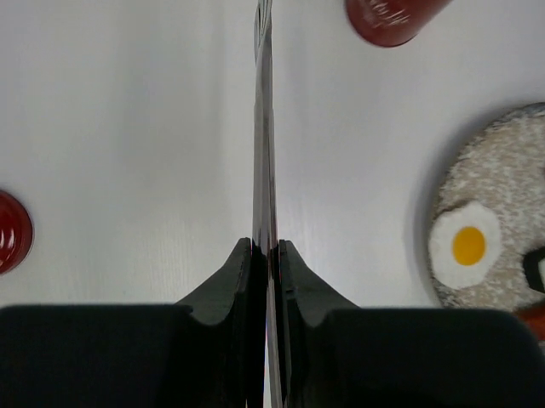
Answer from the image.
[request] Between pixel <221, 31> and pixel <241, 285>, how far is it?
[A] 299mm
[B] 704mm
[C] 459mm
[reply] [A]
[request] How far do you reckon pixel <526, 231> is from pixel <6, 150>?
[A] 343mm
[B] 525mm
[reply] [B]
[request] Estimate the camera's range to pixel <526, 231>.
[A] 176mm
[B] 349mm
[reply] [B]
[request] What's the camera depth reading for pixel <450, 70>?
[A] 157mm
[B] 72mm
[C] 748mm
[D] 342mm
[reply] [D]
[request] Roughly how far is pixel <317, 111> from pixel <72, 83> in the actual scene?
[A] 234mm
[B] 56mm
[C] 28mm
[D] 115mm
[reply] [A]
